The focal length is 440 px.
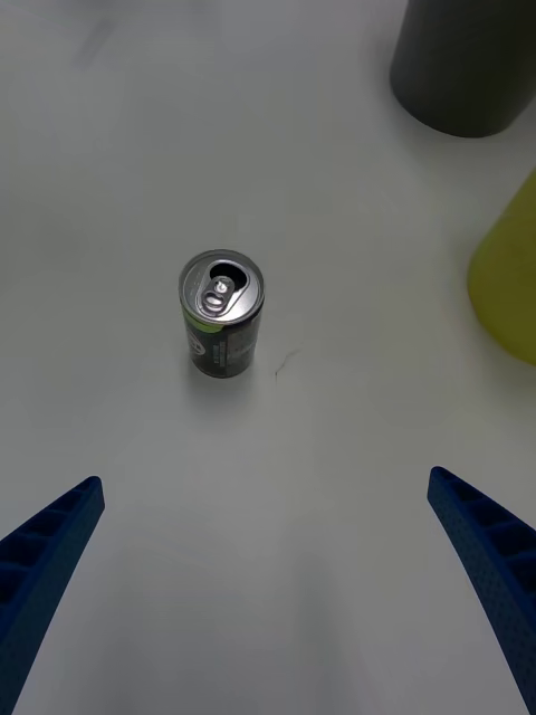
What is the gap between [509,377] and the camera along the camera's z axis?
14.61 inches

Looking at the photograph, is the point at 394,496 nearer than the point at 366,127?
Yes

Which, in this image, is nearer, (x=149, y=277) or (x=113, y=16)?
(x=149, y=277)

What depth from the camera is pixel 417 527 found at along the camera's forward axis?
31.9 cm

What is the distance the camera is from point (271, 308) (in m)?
0.37

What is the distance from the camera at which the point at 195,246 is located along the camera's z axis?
381 mm

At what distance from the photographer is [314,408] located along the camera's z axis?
0.34m

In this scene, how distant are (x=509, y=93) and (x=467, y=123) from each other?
43 mm

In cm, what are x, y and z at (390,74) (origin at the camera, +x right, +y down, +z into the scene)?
(14.2, -32.2, 48.7)

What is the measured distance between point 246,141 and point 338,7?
0.26 meters

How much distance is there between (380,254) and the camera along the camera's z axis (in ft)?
1.32

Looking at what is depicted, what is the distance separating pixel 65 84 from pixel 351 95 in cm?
29.6

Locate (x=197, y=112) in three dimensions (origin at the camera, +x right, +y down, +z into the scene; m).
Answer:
(-0.067, -0.250, 0.438)

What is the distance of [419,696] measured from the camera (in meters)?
0.28

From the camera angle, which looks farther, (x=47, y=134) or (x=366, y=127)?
(x=366, y=127)

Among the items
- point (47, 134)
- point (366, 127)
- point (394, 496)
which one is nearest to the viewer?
point (394, 496)

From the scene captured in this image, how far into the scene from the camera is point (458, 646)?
0.967ft

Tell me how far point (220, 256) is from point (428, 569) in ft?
0.85

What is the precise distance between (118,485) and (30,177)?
285mm

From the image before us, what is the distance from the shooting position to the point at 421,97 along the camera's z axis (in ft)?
1.49

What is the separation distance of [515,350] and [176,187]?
13.04 inches

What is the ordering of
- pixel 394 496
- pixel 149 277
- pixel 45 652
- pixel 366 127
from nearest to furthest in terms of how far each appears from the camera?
pixel 45 652 < pixel 394 496 < pixel 149 277 < pixel 366 127

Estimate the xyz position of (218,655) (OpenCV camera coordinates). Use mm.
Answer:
(-28, 186, 274)
